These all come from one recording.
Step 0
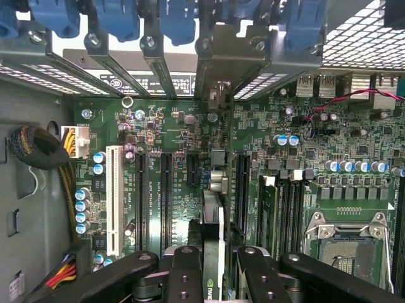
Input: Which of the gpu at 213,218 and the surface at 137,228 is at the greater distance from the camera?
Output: surface at 137,228
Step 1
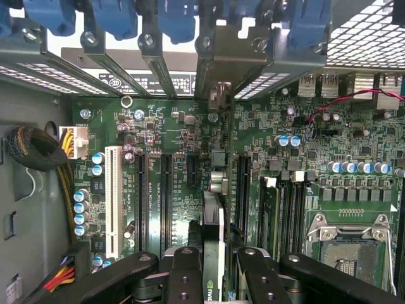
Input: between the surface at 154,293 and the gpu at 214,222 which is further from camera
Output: gpu at 214,222
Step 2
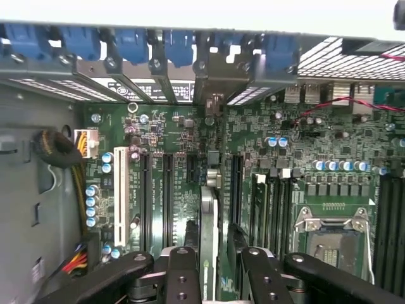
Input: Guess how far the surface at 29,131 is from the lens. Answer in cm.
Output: 15.6
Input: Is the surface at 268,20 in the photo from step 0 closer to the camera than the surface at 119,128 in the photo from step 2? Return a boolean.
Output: true
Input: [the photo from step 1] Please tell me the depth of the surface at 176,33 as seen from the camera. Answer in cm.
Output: 8.1
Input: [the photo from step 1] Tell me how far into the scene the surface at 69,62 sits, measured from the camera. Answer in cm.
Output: 10.4
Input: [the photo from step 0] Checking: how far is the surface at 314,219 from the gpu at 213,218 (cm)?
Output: 12.0
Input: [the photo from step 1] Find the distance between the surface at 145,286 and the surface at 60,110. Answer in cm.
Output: 15.7
